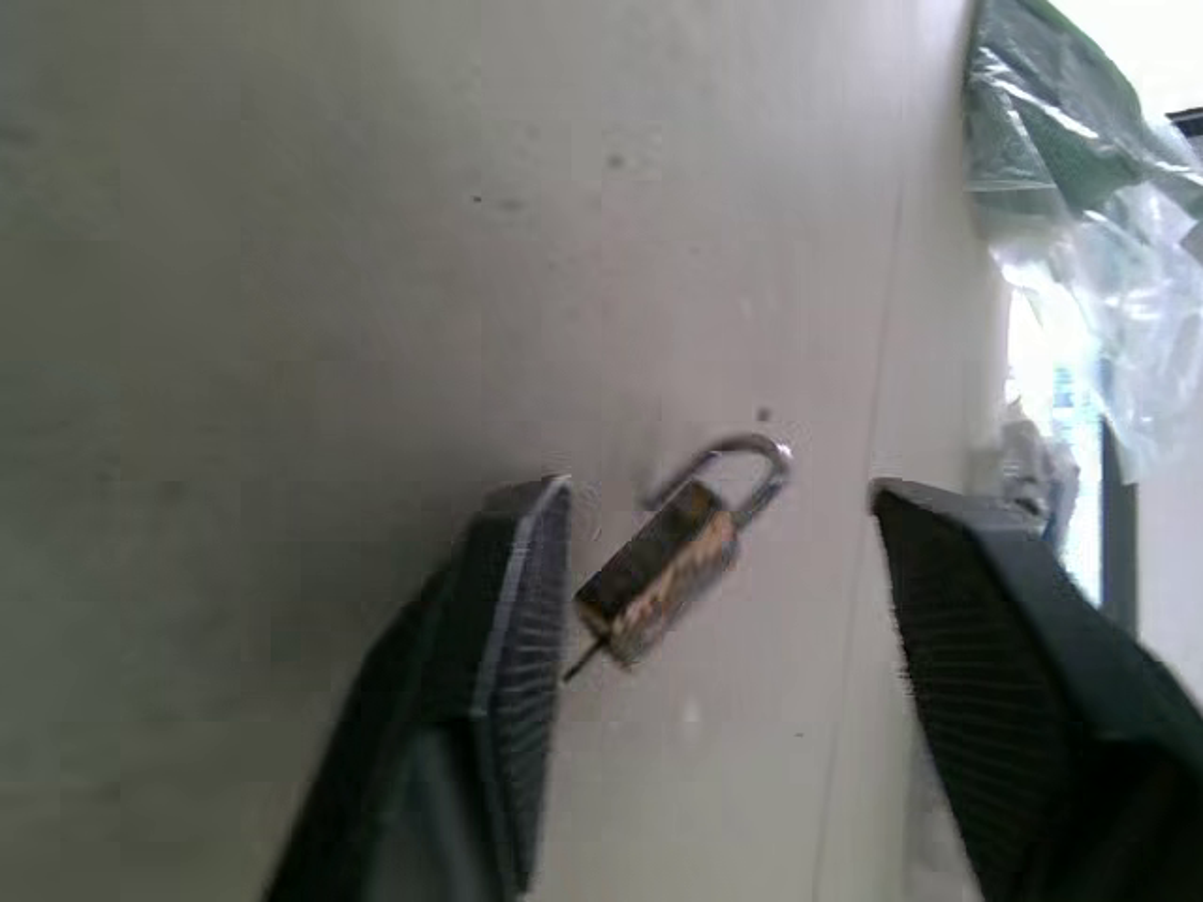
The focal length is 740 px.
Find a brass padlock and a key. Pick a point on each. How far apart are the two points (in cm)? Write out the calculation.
Brass padlock: at (658, 553), depth ≈ 10.7 cm
Key: at (579, 658), depth ≈ 11.8 cm
Gap in the image plane ≈ 2.2 cm
Depth gap = 11.8 - 10.7 = 1.1 cm
Distance = √(gap in the image plane² + depth gap²) = √(2.2² + 1.1²) = 2.5 cm
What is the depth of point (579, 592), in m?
0.10
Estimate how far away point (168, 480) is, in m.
0.07
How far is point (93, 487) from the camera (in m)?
0.06
